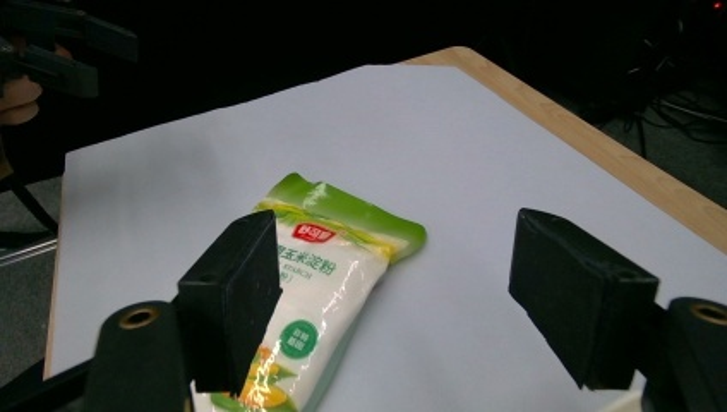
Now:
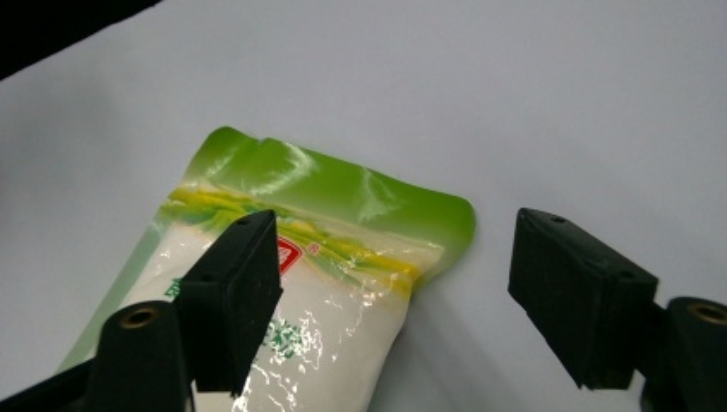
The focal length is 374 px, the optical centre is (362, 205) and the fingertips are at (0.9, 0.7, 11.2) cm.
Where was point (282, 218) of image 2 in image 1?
[325, 219]
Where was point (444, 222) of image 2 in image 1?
[410, 232]
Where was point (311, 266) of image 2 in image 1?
[341, 240]
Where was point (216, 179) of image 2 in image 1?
[286, 199]
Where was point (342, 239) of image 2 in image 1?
[357, 230]
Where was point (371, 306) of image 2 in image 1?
[371, 259]
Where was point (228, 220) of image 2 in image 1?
[295, 218]
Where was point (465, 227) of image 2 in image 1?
[421, 236]
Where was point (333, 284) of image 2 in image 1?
[353, 248]
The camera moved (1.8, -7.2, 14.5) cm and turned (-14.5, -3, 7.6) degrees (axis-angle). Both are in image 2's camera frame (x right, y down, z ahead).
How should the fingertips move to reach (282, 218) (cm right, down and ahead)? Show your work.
In image 1: (325, 219)
Lens distortion: small
Without the rotation = (325, 219) rotated by (14.5, 3, -7.6) degrees = (340, 127)
Parallax in y = 127 - 218 = -91 px
Pixels from centre = 127 - 205 = -78 px
Depth = (focal length * move down - pixels from centre * move ahead) / parallax = (374 * (-7.2) - (-78) * 14.5) / (-91) = (-2692.8 - (-1131)) / (-91) = -1561.8 / (-91) = 17.2 cm
Right of the camera = (x - centre x) * depth / focal length = (282 - 362) * 17.2 / 374 = -3.7 cm
Down from the camera = (y - centre y) * depth / focal length = (218 - 205) * 17.2 / 374 = 0.6 cm
Offset = (right, down, depth) - fingertips = (-3.7, 0.6, 17.2) - (0.9, 0.7, 11.2) = (-4.6, -0.1, 6.0) cm
Would closing now pinch that exact spot? no
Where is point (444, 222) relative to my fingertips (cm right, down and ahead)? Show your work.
In image 1: (410, 232)
Lens distortion: small
Without the rotation = (410, 232) rotated by (14.5, 3, -7.6) degrees = (428, 128)
Parallax in y = 128 - 222 = -94 px
Pixels from centre = 128 - 205 = -77 px
Depth = (focal length * move down - pixels from centre * move ahead) / parallax = (374 * (-7.2) - (-77) * 14.5) / (-94) = (-2692.8 - (-1116.5)) / (-94) = -1576.3 / (-94) = 16.8 cm
Right of the camera = (x - centre x) * depth / focal length = (444 - 362) * 16.8 / 374 = 3.7 cm
Down from the camera = (y - centre y) * depth / focal length = (222 - 205) * 16.8 / 374 = 0.8 cm
Offset = (right, down, depth) - fingertips = (3.7, 0.8, 16.8) - (0.9, 0.7, 11.2) = (2.8, 0.1, 5.6) cm
Would closing now pinch that exact spot? no
